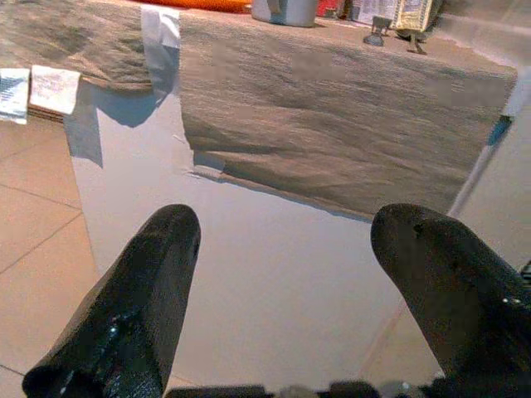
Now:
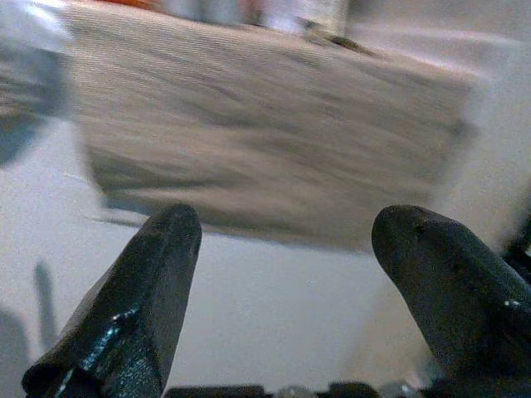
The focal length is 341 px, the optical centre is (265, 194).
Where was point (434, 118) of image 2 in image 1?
[468, 110]
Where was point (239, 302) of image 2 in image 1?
[289, 256]
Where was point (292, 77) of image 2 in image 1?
[340, 70]
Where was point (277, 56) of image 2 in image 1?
[329, 53]
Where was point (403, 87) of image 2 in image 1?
[438, 81]
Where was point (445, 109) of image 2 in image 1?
[480, 103]
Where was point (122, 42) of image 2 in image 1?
[216, 41]
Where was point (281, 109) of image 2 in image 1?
[330, 95]
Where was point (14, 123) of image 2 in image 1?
[143, 96]
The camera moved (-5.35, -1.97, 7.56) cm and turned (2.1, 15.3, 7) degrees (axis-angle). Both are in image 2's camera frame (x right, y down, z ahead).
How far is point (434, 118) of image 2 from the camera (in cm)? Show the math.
In image 1: (468, 110)
Lens distortion: small
Without the rotation = (468, 110) rotated by (-2.1, -15.3, -7) degrees = (349, 115)
Parallax in x = 349 - 434 = -85 px
Pixels from centre = 349 - 265 = 84 px
Depth = (focal length * move right - pixels from centre * move ahead) / parallax = (341 * (-5.35) - 84 * 7.56) / (-85) = (-1824.35 - 635.04) / (-85) = -2459.39 / (-85) = 28.9 cm
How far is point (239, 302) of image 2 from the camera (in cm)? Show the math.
In image 1: (289, 256)
Lens distortion: small
Without the rotation = (289, 256) rotated by (-2.1, -15.3, -7) degrees = (206, 272)
Parallax in x = 206 - 239 = -33 px
Pixels from centre = 206 - 265 = -59 px
Depth = (focal length * move right - pixels from centre * move ahead) / parallax = (341 * (-5.35) - (-59) * 7.56) / (-33) = (-1824.35 - (-446.04)) / (-33) = -1378.31 / (-33) = 41.8 cm
